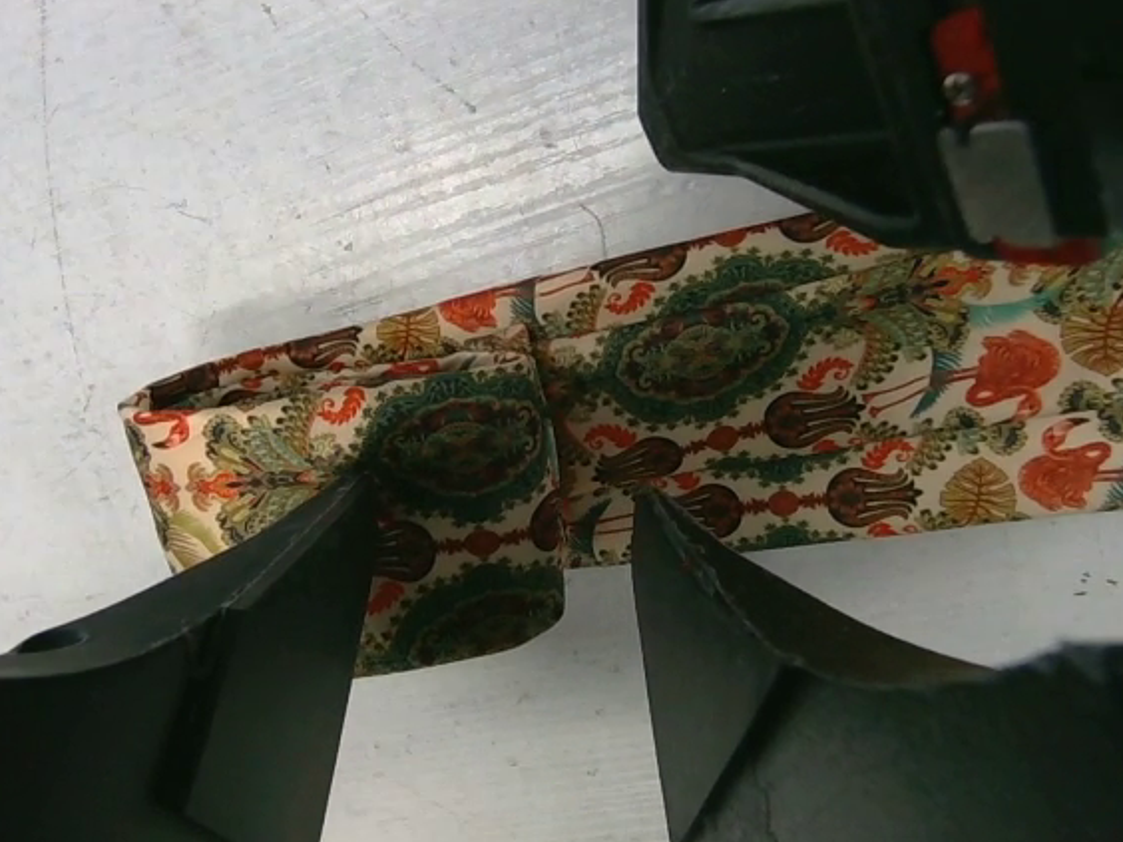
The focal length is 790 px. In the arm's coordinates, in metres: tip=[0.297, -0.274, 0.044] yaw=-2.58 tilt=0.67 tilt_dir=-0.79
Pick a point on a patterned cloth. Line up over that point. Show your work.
Patterned cloth: pixel (817, 383)
Where the gripper would land: (501, 501)
Error right in the picture ≈ 0.060 m
Error up in the picture ≈ 0.022 m
Picture right, in the arm's axes = (cos(yaw), sin(yaw)) = (cos(-2.58), sin(-2.58)) = (-0.846, -0.533)
Picture up, in the arm's axes = (-sin(yaw), cos(yaw)) = (0.533, -0.846)
Move = error right × picture right + error up × picture up = 0.060 × (-0.846, -0.533) + 0.022 × (0.533, -0.846) = (-0.039, -0.051) m
New position = tip + move = (0.297, -0.274) + (-0.039, -0.051) = (0.258, -0.325) m
Length of the move = √((-0.039)² + (-0.051)²) = 0.064 m
Lined up before the move (within 0.02 m)? 0.064 ≥ 0.02, so no
